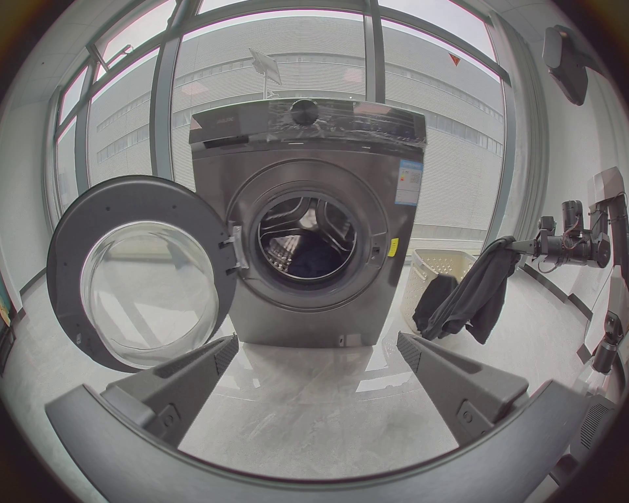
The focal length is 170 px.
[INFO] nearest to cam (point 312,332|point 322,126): point 322,126
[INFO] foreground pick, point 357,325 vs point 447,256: point 357,325
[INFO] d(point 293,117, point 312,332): 66.1 cm
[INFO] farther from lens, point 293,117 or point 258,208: point 258,208
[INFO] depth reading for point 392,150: 33.6 cm
